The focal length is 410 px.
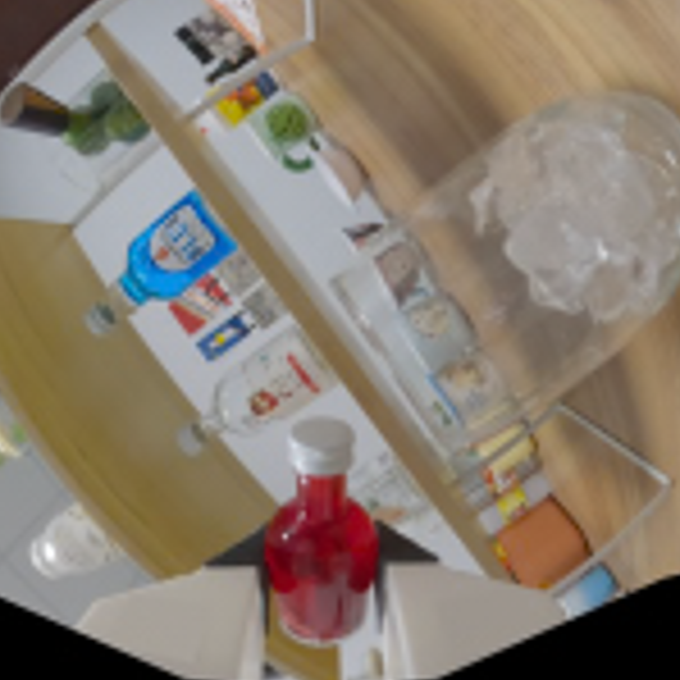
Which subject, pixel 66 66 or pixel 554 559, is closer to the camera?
pixel 554 559

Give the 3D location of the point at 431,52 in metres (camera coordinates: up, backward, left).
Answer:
(0.176, -0.193, -0.060)

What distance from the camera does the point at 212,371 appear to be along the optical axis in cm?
204.8

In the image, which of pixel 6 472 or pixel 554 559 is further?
pixel 6 472

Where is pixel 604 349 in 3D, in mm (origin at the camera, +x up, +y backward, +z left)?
(-3, -92, -73)

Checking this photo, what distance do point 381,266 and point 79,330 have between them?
11.08 inches

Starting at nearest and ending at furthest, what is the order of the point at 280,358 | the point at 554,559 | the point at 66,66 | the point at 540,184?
1. the point at 540,184
2. the point at 280,358
3. the point at 554,559
4. the point at 66,66

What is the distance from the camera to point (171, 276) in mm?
182

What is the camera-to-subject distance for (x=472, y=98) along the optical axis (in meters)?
0.20

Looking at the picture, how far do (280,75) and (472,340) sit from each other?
0.62 m

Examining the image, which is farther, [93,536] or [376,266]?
[93,536]

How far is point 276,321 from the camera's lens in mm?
1997

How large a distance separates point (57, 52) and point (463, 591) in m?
3.12

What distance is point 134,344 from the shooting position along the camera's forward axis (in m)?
0.34

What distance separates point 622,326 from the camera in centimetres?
9.0

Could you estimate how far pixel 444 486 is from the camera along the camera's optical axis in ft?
0.63

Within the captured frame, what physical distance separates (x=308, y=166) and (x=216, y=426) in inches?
20.67

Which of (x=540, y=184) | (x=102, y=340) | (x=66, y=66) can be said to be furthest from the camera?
(x=66, y=66)

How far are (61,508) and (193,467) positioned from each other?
1872 mm

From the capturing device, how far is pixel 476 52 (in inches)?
6.25

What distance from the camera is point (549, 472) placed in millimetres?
645

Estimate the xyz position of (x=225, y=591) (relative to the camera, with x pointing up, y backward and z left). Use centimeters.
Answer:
(-6.3, -8.2, 2.7)

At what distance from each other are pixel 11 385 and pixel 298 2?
386 millimetres
